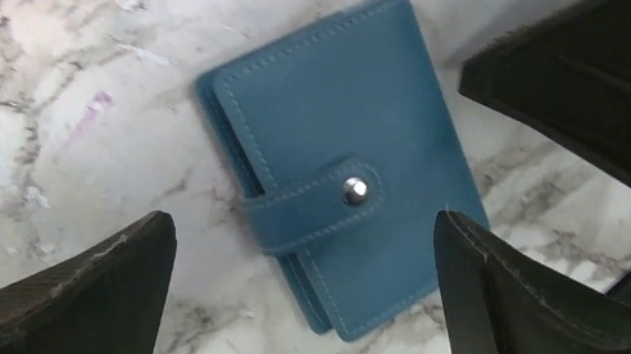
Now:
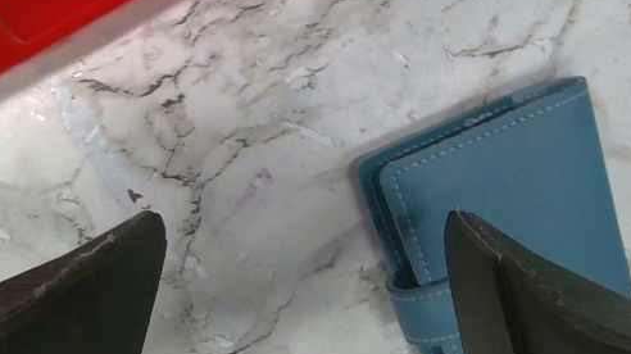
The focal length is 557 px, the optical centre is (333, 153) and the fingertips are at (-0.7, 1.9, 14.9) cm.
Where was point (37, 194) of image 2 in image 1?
out of view
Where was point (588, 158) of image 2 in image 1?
[418, 67]
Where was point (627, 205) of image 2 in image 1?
[463, 114]
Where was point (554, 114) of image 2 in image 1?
[384, 28]
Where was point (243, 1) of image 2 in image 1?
out of view
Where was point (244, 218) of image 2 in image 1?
[86, 143]
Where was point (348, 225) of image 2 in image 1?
[194, 145]
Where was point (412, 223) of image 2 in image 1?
[254, 138]
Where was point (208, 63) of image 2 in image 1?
out of view
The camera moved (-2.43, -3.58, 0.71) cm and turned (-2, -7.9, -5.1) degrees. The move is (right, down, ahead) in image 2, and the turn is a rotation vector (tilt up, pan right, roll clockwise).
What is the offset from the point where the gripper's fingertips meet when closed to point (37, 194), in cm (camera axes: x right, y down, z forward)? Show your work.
In image 1: out of view, so can't triangulate
Depth ≈ 16.2 cm
Right of the camera = (x - centre x) × depth / focal length = (37 - 333) × 16.2 / 557 = -8.6 cm
Down from the camera = (y - centre y) × depth / focal length = (194 - 153) × 16.2 / 557 = 1.2 cm
Offset = (right, down, depth) - fingertips = (-8.6, 1.2, 16.2) - (-0.7, 1.9, 14.9) = (-7.9, -0.7, 1.3) cm
Is that point where the fingertips would close? no
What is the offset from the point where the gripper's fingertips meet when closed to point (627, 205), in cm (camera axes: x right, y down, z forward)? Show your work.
In image 1: (463, 114)
Lens distortion: small
Corrected for the turn = (463, 114) rotated by (2, 7.9, 5.1) degrees = (552, 108)
Disparity in y = 108 - 205 = -97 px
Pixels from centre = 108 - 153 = -45 px
Depth = (focal length × move down - pixels from centre × move ahead) / disparity = (557 × (-3.58) - (-45) × 0.71) / (-97) = (-1994.06 - (-31.95)) / (-97) = -1962.11 / (-97) = 20.2 cm
Right of the camera = (x - centre x) × depth / focal length = (627 - 333) × 20.2 / 557 = 10.7 cm
Down from the camera = (y - centre y) × depth / focal length = (205 - 153) × 20.2 / 557 = 1.9 cm
Offset = (right, down, depth) - fingertips = (10.7, 1.9, 20.2) - (-0.7, 1.9, 14.9) = (11.4, 0.0, 5.3) cm
Is that point where the fingertips would close? no
